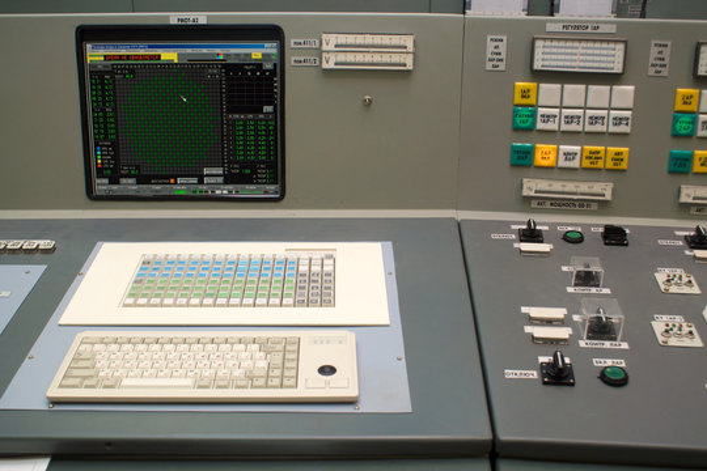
The crt monitor at column 183, row 111 and the white keyboard at column 207, row 366: distance, in m? No need to be exact. ~0.5m.
Give the depth of the white keyboard at column 207, row 366 relative to the camera. I need it in m. No need to be exact. ~1.2m.
Depth estimate for the button panel grid, please. I need it in m. No need to be exact. ~1.3m.
How far is the crt monitor from me, looking through this camera, in m? No need to be exact. ~1.5m.
whats closer to the camera the spot at column 678, row 363 or the spot at column 492, row 241 The spot at column 678, row 363.
